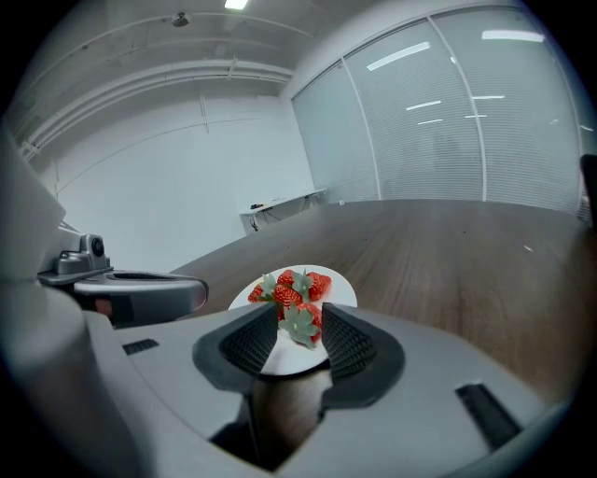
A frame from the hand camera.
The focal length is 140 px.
### From where this photo was taken, how far away is the spot at pixel column 235, row 130?
1.58 meters

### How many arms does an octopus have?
An octopus has eight arms.

### Of the spot at pixel column 314, row 174 and the plate @ column 340, row 286, which is a longer way from the camera?
The spot at pixel column 314, row 174

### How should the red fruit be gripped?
Gently, without squeezing hard

### From where this photo was taken, how far away is the spot at pixel column 316, row 247?
0.30 meters

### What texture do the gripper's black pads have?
The black pads have a fine, grid-like ridged texture on their inner faces.

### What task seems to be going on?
The gripper seems to be picking up or placing a strawberry at a white plate.

